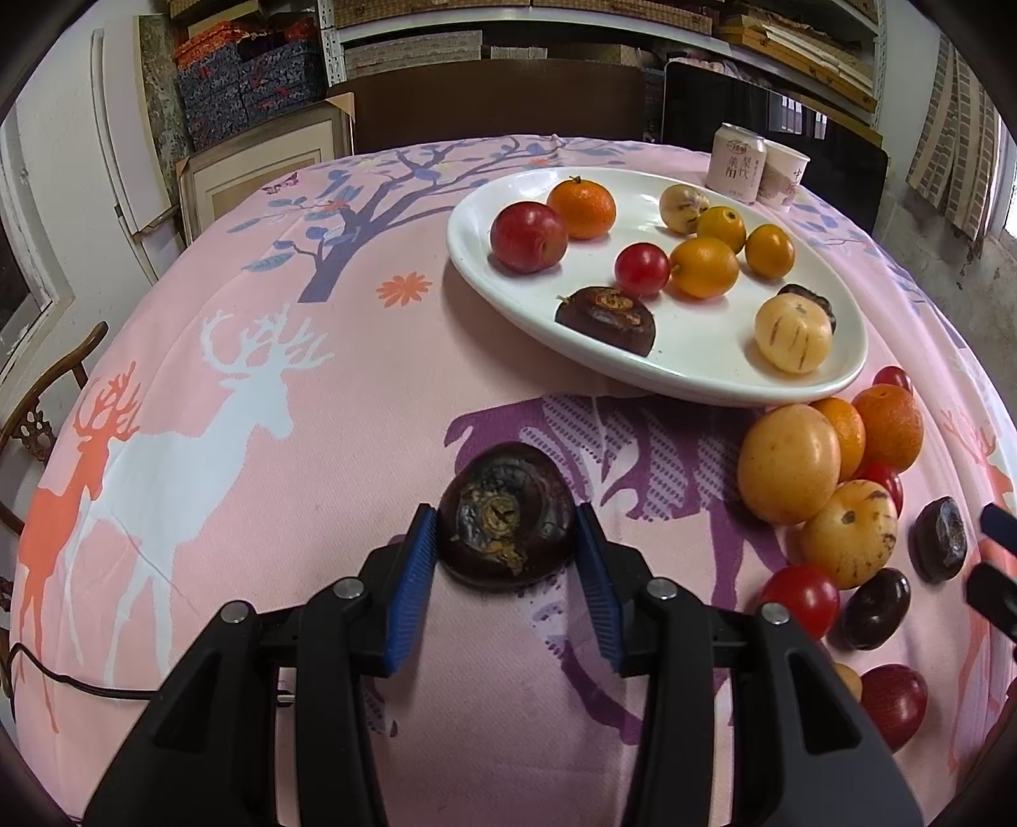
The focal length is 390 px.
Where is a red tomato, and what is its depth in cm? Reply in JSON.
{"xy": [641, 265], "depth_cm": 17.5}
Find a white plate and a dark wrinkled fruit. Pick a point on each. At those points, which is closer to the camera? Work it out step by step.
White plate: at (704, 357), depth ≈ 16.3 cm
Dark wrinkled fruit: at (506, 512), depth ≈ 11.0 cm
Comparison: 11.0 < 16.3
Closer: dark wrinkled fruit
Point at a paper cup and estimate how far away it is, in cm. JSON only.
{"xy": [785, 165], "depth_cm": 29.1}
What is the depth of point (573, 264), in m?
0.214
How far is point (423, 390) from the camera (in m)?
0.166
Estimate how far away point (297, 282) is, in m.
0.230
